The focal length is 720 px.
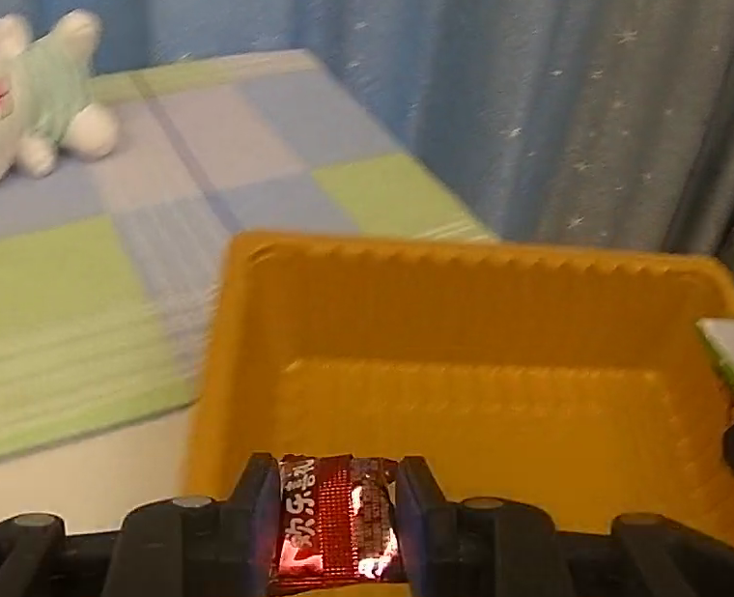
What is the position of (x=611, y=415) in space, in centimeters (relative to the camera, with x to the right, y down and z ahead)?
(13.4, 6.4, 37.6)

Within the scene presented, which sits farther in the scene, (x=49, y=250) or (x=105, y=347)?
(x=49, y=250)

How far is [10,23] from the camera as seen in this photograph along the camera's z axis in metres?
0.455

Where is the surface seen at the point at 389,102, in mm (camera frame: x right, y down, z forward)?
(31, -264, 954)

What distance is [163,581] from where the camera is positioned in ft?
0.256

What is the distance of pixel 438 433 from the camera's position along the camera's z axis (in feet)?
1.174

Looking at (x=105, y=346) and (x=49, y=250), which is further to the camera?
(x=49, y=250)

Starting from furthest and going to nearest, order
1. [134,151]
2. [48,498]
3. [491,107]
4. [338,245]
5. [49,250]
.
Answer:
[491,107]
[134,151]
[49,250]
[338,245]
[48,498]

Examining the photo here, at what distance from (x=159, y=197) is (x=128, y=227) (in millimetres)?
39

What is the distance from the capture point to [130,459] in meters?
0.325

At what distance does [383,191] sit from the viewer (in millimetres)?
516

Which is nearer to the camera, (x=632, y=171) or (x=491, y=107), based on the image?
(x=491, y=107)

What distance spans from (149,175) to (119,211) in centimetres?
4.7

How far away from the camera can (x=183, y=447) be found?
333mm

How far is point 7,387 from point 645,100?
111.9 centimetres

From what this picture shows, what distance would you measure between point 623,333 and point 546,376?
0.050 m

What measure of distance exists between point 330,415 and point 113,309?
5.59 inches

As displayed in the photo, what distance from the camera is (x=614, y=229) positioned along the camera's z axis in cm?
130.7

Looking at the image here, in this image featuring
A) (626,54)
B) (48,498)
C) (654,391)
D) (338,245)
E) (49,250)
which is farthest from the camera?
(626,54)

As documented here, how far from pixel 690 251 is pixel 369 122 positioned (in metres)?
0.958

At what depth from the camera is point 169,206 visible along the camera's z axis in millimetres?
478

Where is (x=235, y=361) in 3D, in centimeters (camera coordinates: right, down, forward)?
(-5.5, 2.6, 29.8)

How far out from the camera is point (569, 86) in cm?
110.5
